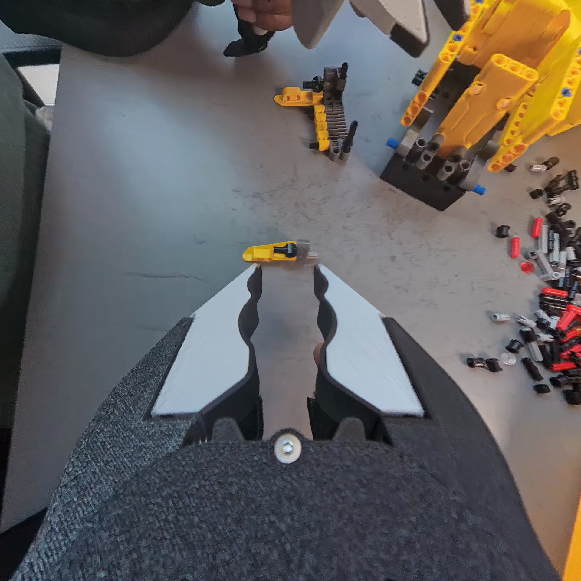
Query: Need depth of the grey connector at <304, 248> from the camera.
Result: That's 0.162 m.
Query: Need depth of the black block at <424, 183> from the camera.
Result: That's 0.177 m.
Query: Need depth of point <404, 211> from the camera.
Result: That's 0.191 m.
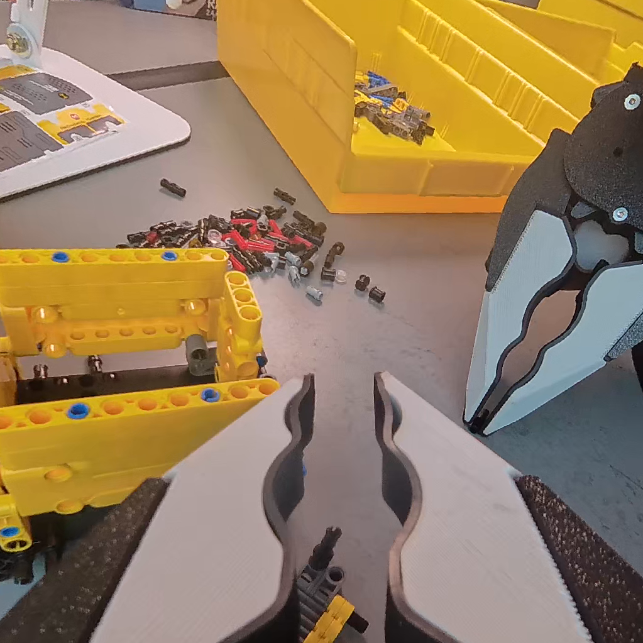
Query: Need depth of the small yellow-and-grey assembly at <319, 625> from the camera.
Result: That's 0.153 m.
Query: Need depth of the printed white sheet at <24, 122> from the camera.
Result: That's 0.360 m.
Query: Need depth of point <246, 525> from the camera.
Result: That's 0.080 m.
